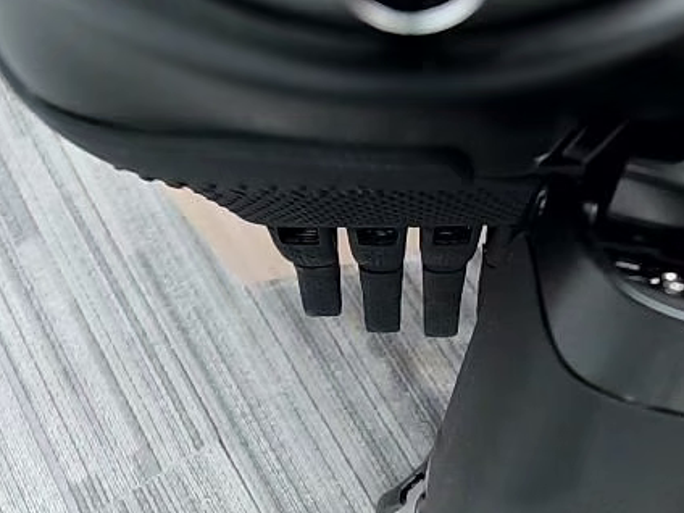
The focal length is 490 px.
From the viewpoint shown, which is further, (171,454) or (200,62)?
(171,454)

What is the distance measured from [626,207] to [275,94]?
0.140 ft

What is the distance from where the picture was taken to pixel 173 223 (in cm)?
70.0

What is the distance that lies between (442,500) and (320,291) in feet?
0.277

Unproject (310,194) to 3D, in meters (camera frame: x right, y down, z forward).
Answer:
(-0.004, -0.009, 0.078)

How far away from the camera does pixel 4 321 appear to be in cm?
66.7

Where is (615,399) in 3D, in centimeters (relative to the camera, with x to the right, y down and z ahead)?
(3.5, 1.8, 5.6)

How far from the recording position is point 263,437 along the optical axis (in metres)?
0.582

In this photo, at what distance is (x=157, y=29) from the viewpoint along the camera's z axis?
5.1 cm

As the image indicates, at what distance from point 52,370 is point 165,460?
17.8 centimetres

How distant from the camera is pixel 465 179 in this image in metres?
0.062

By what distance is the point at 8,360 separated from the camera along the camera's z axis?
647 millimetres

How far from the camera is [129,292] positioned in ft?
2.182

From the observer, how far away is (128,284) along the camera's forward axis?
0.669 m

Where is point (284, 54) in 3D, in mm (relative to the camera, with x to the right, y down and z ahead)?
(-5, -19, 51)

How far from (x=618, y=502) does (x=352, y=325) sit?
56.0 centimetres

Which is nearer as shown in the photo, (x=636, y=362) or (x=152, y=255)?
(x=636, y=362)

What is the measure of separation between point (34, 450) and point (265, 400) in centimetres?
26.2

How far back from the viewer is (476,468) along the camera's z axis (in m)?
0.077

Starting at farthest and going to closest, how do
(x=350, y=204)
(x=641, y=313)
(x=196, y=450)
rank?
1. (x=196, y=450)
2. (x=350, y=204)
3. (x=641, y=313)

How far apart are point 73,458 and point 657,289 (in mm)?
682

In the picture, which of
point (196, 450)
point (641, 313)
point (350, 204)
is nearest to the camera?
point (641, 313)
